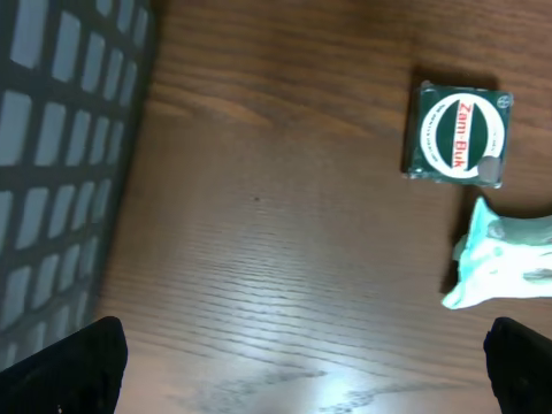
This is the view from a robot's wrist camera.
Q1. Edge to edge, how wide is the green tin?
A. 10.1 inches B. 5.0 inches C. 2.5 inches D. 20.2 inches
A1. C

